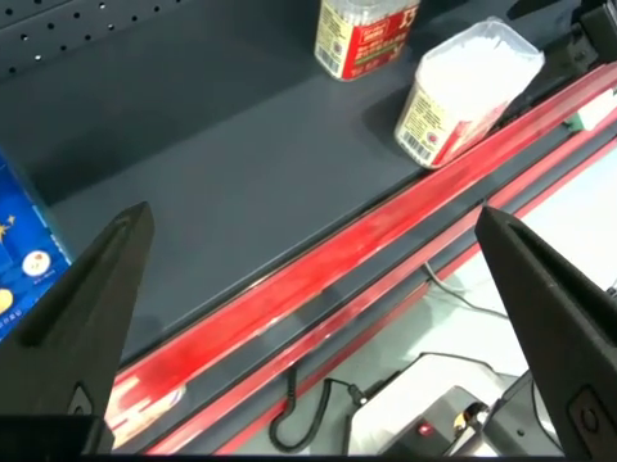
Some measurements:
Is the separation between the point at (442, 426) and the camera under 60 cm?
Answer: no
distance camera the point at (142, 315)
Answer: about 29.5 cm
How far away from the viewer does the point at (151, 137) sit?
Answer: about 36.3 cm
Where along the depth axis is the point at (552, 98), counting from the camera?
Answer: about 41.9 cm
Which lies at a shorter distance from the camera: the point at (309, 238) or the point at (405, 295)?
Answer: the point at (309, 238)
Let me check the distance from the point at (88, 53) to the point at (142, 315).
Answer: about 27.7 cm
